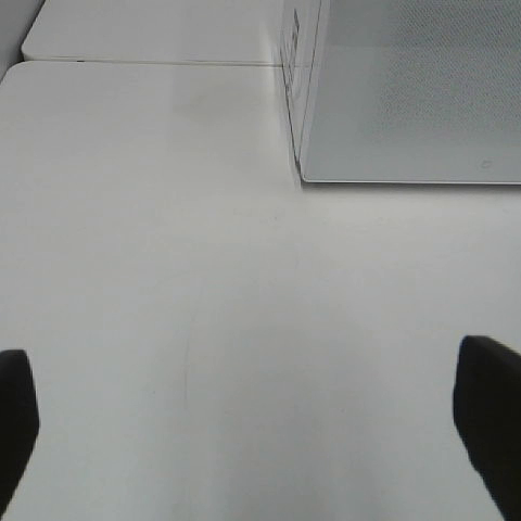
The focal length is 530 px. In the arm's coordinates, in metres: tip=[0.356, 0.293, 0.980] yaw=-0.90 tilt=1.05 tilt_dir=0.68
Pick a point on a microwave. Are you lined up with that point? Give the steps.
Microwave: pixel (437, 87)
Where the gripper would land if lowered straight down: below the picture
Error right in the picture ≈ 0.161 m
Error up in the picture ≈ 0.312 m
Picture right, in the arm's axes = (cos(yaw), sin(yaw)) = (cos(-0.90), sin(-0.90)) = (0.622, -0.783)
Picture up, in the arm's axes = (-sin(yaw), cos(yaw)) = (0.783, 0.622)
Move = error right · picture right + error up · picture up = 0.161 · (0.622, -0.783) + 0.312 · (0.783, 0.622) = (0.344, 0.068) m
New position = tip + move = (0.356, 0.293) + (0.344, 0.068) = (0.700, 0.361) m
Length of the move = √(0.344² + 0.068²) = 0.351 m
Lined up (within 0.02 m)? 0.351 ≥ 0.02, so no
